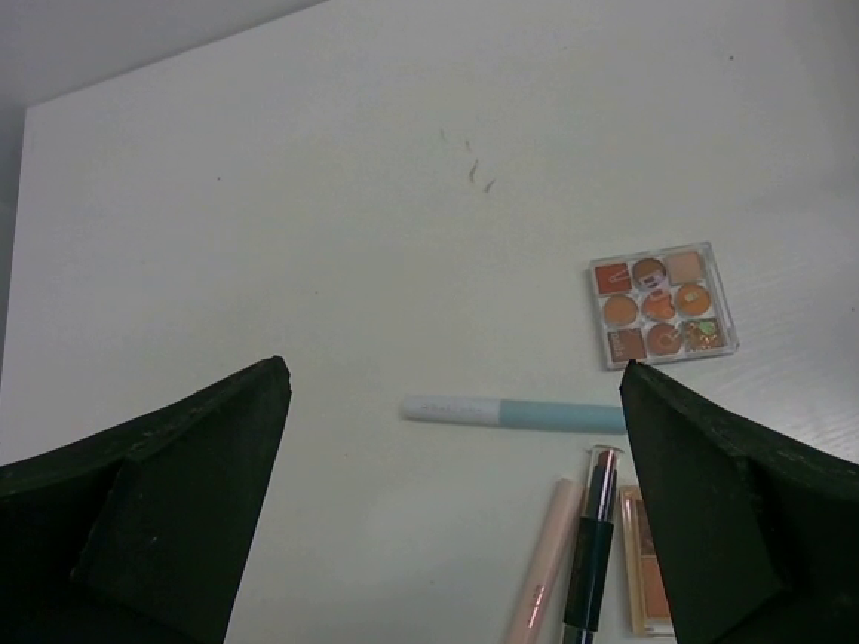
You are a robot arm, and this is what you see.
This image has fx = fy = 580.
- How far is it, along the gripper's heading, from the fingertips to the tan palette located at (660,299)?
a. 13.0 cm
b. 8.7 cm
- a.
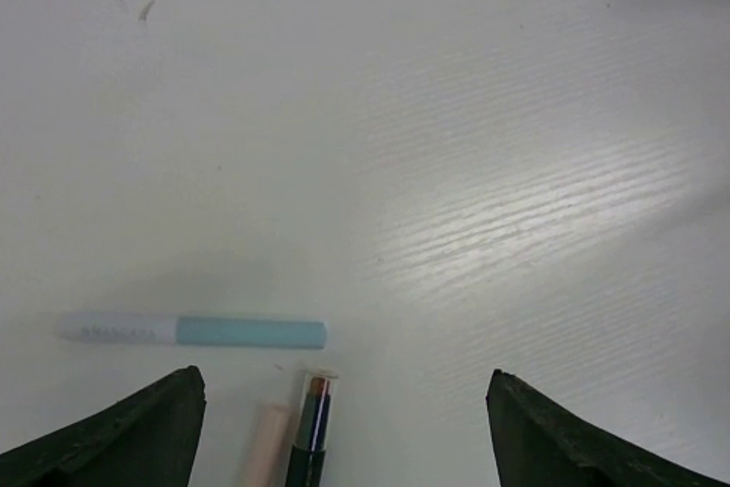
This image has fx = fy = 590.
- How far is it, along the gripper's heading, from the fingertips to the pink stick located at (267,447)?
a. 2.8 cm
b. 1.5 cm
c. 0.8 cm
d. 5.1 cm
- d.
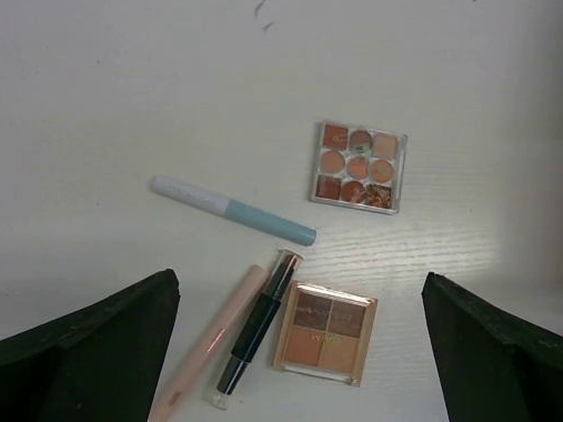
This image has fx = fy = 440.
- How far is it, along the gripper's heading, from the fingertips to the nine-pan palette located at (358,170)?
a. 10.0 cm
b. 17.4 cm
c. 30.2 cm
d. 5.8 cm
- b.
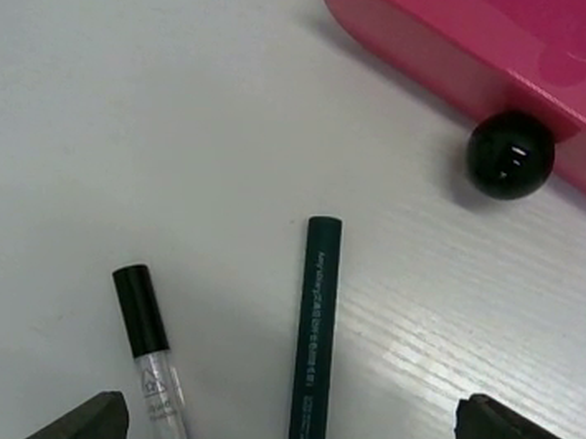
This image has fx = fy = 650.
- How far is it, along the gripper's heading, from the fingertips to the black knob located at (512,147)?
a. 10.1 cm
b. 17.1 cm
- a.
